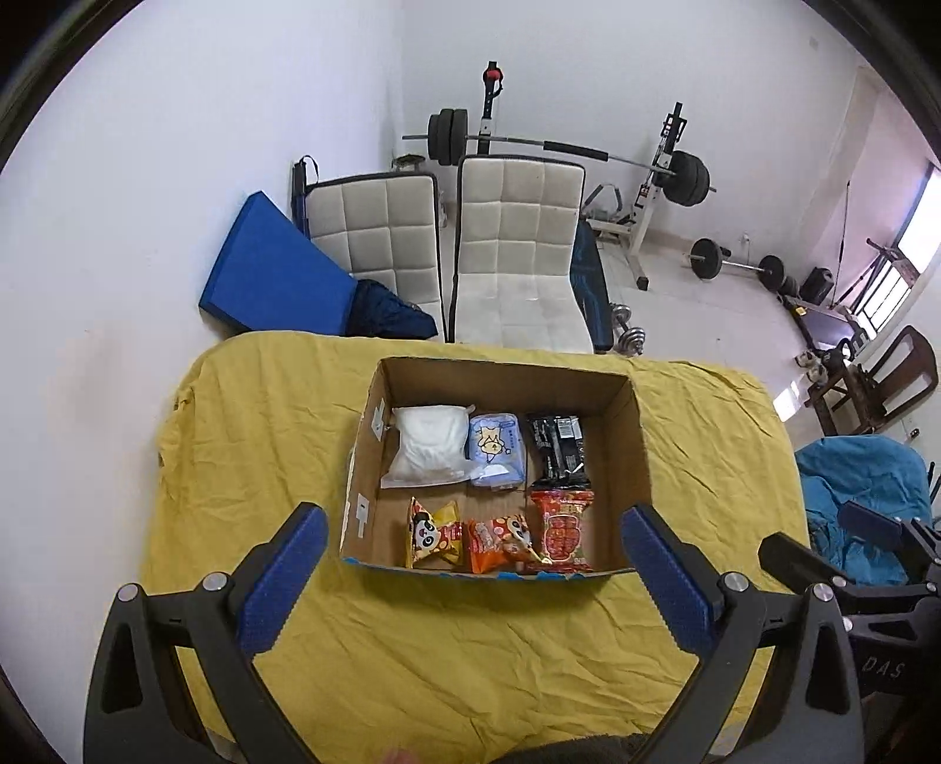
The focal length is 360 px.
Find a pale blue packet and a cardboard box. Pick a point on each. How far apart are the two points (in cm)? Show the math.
Pale blue packet: pixel (494, 441), depth ≈ 48.9 cm
Cardboard box: pixel (374, 534), depth ≈ 43.6 cm
Offset across the image ≈ 20.0 cm
Depth offset = 48.9 − 43.6 = 5.3 cm
Distance = √(offset across the image² + depth offset²) = √(20.0² + 5.3²) = 20.7 cm
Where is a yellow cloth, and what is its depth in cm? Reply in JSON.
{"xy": [446, 669], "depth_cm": 34.6}
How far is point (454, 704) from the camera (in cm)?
31.9
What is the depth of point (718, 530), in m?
0.449
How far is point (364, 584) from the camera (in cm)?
39.6
